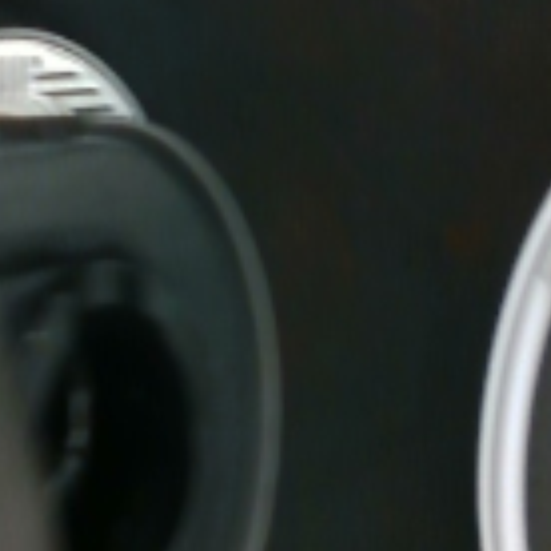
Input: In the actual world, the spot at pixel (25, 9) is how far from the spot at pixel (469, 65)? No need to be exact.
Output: 22cm
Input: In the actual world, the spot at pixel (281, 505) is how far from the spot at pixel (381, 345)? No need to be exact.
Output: 8cm
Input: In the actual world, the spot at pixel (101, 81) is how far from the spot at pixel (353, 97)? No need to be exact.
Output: 13cm
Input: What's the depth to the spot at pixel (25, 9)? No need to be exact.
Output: 47cm
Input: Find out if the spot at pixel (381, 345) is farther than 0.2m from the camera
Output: Yes
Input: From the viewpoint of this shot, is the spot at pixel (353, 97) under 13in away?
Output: No
